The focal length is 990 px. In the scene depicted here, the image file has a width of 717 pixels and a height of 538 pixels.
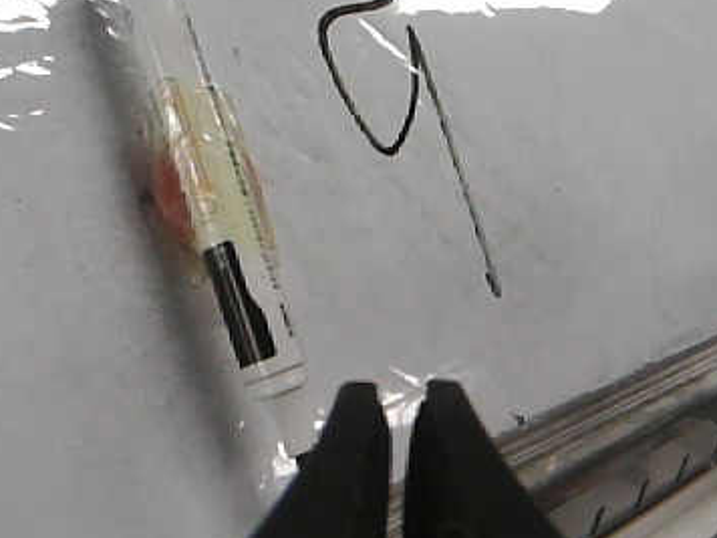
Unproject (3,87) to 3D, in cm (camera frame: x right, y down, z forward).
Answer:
(-8.0, -4.1, 22.6)

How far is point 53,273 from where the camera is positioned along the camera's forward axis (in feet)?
0.724

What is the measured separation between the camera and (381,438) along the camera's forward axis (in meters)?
0.101

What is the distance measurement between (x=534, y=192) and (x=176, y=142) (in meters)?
0.150

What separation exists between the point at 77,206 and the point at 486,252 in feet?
0.432

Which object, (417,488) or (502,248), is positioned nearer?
(417,488)

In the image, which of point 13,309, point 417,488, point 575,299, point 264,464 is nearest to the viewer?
point 417,488

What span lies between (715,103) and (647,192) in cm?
8.7

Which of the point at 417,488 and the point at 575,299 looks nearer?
the point at 417,488

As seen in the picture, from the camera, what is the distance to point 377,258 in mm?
281

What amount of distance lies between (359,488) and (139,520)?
138 mm

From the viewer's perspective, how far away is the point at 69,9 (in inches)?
9.50

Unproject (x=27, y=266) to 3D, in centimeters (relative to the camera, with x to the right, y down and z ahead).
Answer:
(-7.0, -0.1, 21.7)

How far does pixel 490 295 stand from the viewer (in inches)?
12.02

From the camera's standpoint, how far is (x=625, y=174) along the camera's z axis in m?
0.376

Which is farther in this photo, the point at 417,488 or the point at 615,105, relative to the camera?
the point at 615,105

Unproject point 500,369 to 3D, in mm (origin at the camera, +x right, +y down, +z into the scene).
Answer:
(42, 30, 299)

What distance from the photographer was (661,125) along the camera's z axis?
1.323 ft

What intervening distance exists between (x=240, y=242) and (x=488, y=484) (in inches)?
5.54

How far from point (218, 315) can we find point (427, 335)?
0.221 ft

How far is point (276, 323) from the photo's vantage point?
225 millimetres

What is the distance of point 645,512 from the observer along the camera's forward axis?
0.541m

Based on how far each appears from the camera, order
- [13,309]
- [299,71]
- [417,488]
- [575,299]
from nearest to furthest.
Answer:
1. [417,488]
2. [13,309]
3. [299,71]
4. [575,299]
